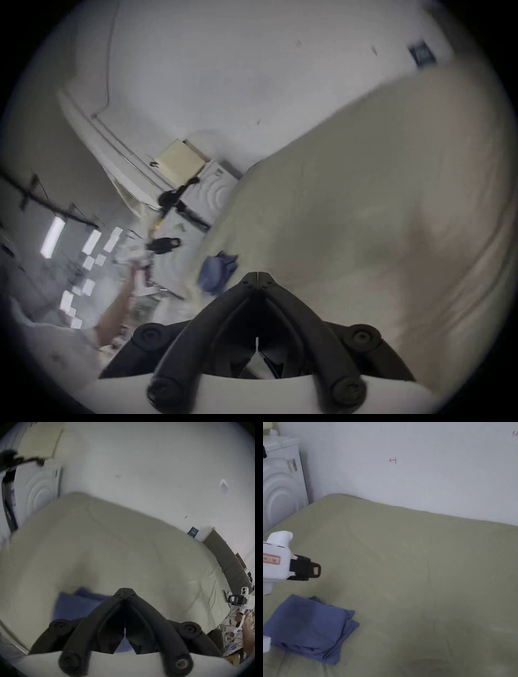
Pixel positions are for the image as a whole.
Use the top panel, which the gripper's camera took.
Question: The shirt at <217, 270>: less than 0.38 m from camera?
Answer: nope

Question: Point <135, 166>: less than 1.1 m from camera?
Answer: nope

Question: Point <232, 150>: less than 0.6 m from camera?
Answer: nope

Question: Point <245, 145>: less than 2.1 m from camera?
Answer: yep

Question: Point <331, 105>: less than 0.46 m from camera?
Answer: nope

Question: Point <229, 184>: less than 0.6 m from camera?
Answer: nope

